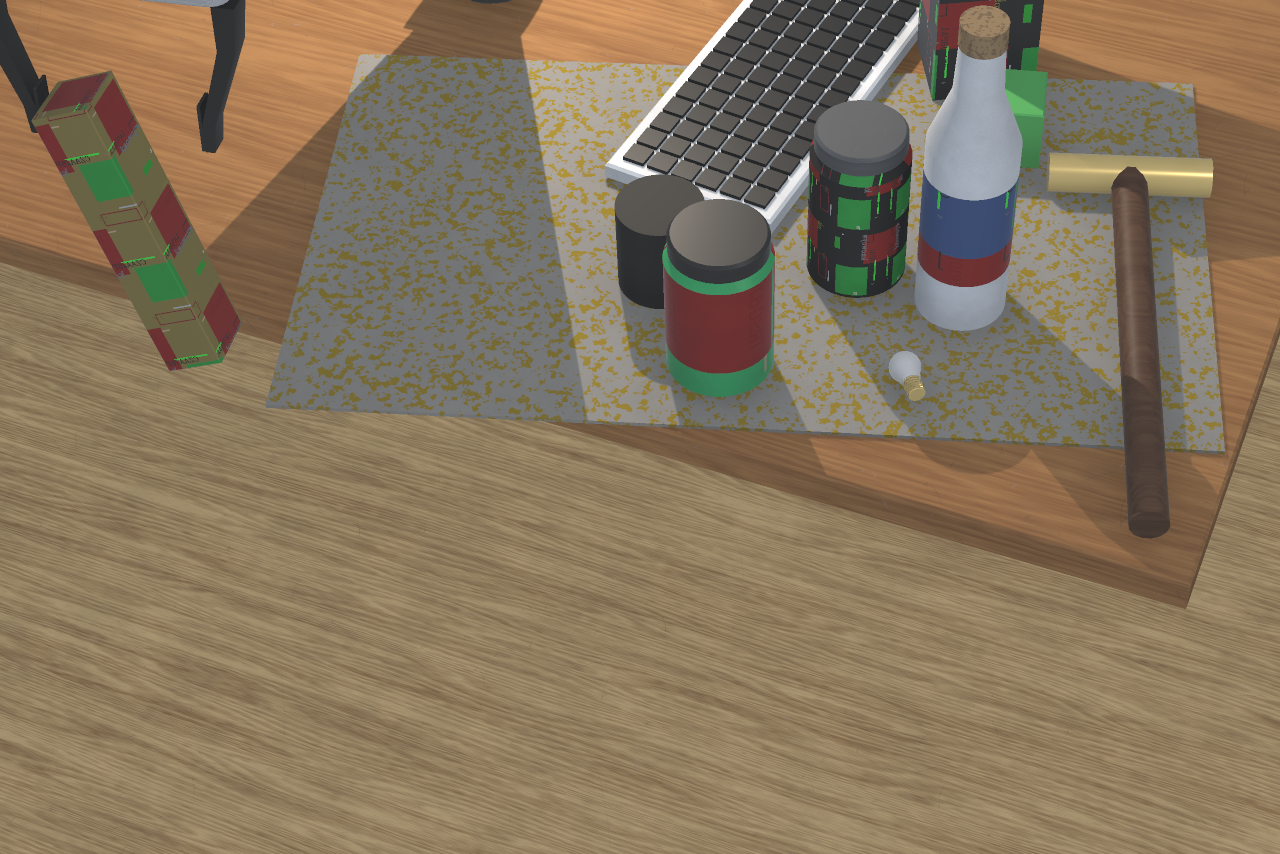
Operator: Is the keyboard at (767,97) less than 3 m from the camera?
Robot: Yep
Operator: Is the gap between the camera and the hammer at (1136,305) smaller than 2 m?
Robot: Yep
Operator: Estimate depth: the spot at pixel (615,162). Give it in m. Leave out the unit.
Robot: 1.71
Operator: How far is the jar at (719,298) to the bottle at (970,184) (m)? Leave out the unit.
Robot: 0.17
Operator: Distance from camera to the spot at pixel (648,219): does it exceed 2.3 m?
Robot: Nope
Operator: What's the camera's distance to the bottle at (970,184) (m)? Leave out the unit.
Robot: 1.51
